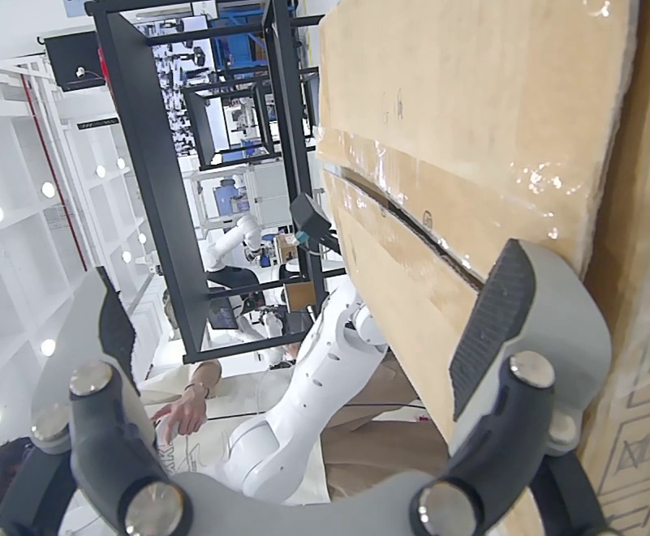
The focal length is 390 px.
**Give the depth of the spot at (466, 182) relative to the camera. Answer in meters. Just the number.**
0.132

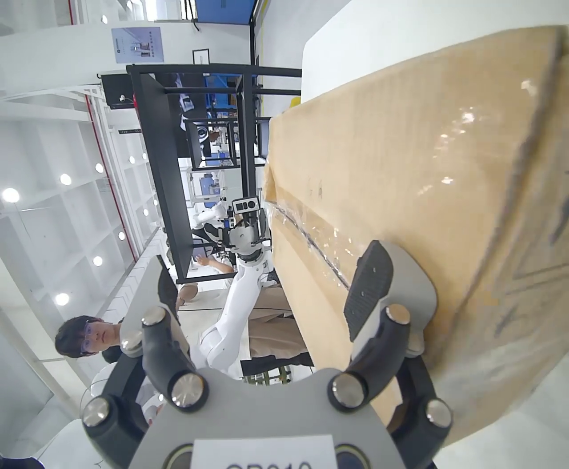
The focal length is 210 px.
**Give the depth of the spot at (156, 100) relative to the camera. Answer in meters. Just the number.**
0.703

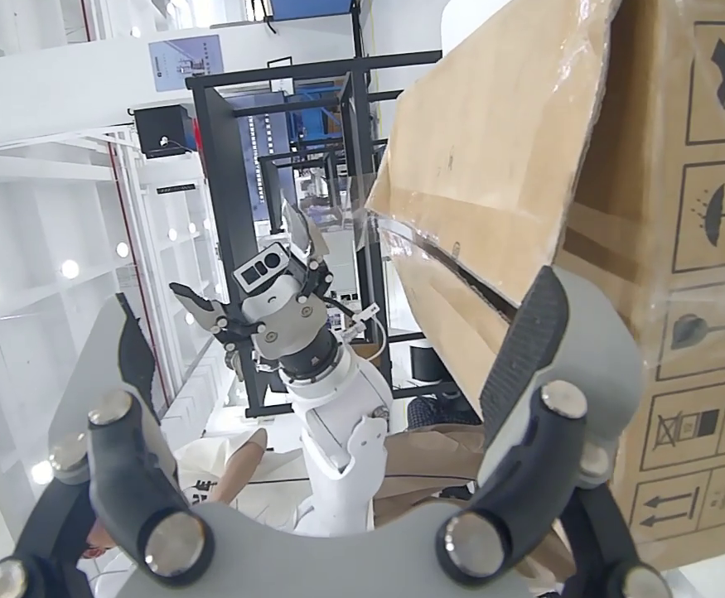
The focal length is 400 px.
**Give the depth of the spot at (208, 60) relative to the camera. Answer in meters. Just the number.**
3.053

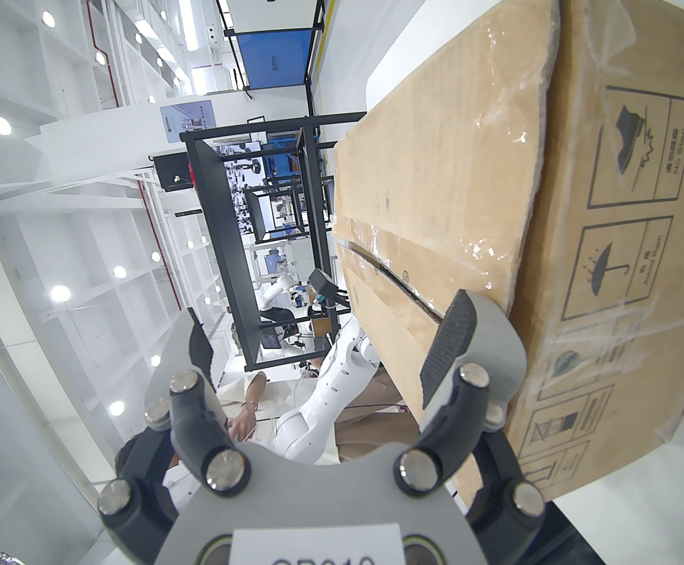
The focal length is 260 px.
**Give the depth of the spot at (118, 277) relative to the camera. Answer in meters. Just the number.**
4.005

